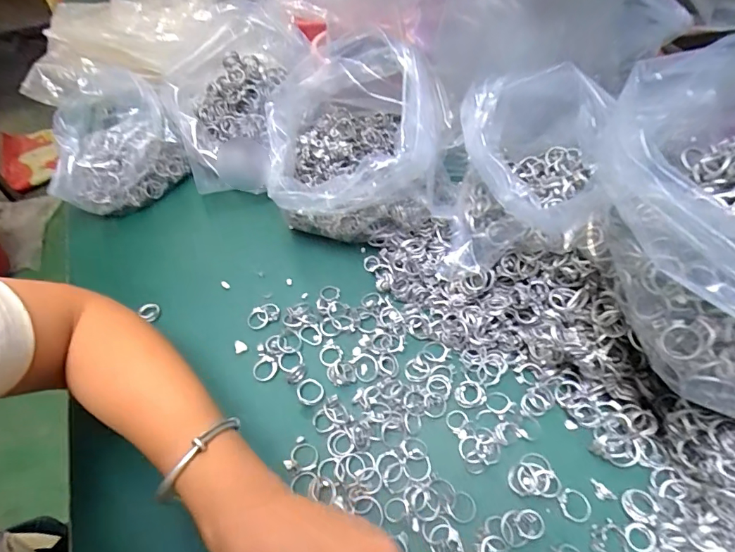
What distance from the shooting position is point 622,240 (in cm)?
28.4

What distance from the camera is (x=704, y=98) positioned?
0.873 ft

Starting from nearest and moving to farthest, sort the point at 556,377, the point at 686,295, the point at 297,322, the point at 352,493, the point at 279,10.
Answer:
the point at 686,295 < the point at 352,493 < the point at 556,377 < the point at 297,322 < the point at 279,10

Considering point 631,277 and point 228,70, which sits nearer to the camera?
point 631,277

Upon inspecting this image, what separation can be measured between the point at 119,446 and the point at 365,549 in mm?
236

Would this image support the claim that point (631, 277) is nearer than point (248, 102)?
Yes

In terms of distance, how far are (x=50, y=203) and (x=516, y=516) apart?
5.706 ft

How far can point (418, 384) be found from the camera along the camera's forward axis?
373mm

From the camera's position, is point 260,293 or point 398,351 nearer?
point 398,351

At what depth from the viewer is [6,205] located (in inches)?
60.25

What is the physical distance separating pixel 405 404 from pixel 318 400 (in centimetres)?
7.3

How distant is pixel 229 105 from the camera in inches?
20.76

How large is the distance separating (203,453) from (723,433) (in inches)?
12.74

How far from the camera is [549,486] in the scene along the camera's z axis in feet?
1.03

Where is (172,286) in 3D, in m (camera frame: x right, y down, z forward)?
(-0.203, 0.011, 0.452)

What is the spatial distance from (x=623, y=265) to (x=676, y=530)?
180 millimetres

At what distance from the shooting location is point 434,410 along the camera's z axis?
0.36m

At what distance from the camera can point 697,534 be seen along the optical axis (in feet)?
0.92

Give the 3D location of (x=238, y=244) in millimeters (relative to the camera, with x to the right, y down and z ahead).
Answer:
(-141, -34, 474)

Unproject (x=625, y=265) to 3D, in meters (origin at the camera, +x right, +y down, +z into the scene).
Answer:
(0.163, -0.007, 0.274)

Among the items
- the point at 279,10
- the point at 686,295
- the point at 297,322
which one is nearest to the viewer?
the point at 686,295

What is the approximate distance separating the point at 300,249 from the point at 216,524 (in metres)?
0.30

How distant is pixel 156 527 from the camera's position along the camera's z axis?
30.8cm
